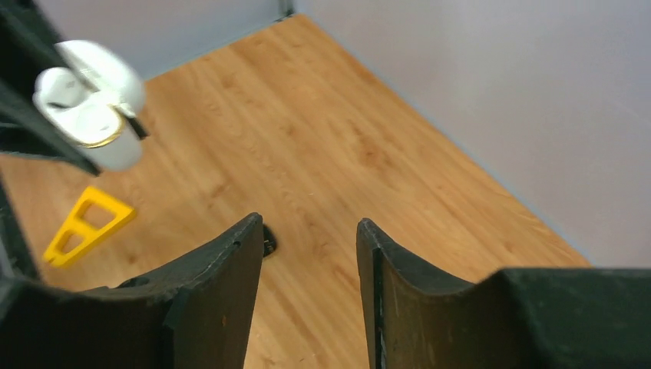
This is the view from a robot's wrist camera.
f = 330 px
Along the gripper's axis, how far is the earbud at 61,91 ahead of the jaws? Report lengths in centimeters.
4.3 cm
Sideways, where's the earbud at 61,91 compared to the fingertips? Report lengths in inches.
4.4 in to the left
